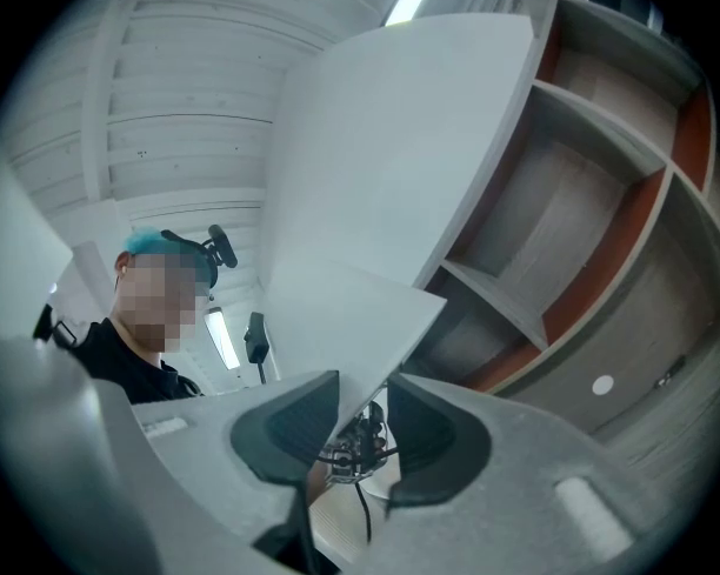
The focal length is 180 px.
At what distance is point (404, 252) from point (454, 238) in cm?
24.3

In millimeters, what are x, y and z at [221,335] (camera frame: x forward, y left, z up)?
(1654, 1527, -534)

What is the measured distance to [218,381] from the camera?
258.0cm

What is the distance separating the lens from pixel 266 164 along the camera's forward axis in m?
1.20

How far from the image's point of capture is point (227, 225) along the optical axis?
53.91 inches

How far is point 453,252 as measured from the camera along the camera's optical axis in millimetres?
273

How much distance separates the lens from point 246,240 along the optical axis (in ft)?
5.35

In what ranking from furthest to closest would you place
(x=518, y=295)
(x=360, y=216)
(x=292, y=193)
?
(x=292, y=193), (x=360, y=216), (x=518, y=295)

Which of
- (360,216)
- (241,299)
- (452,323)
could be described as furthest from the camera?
(241,299)

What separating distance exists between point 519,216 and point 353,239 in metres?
0.49

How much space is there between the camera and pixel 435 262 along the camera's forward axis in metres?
0.27

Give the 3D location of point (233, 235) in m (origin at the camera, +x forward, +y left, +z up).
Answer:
(1.509, 1.248, 0.506)

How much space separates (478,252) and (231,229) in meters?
1.93

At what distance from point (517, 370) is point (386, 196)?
510mm

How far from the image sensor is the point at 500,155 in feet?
0.54

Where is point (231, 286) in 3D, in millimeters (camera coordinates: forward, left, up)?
(1805, 1488, 11)

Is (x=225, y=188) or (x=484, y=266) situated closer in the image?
(x=484, y=266)

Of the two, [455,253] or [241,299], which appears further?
[241,299]

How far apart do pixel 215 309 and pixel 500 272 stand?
203.7 cm

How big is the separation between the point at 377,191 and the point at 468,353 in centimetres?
52.0

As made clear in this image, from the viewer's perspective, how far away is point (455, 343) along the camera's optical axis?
39.9cm

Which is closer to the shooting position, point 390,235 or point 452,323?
point 452,323

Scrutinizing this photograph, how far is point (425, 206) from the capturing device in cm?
40.3
